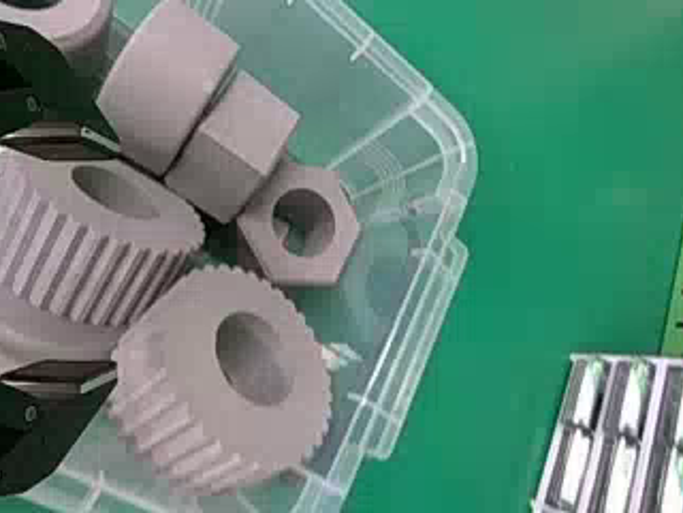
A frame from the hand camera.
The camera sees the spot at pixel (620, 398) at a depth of 45.2 cm.
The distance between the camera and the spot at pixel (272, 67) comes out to 31.1 cm.
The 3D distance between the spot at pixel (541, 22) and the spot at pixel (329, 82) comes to 44.4 cm.
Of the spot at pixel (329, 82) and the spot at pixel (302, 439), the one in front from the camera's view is the spot at pixel (302, 439).
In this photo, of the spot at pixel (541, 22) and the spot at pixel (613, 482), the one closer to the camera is the spot at pixel (613, 482).
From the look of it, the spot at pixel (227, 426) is 19.3 cm from the camera.
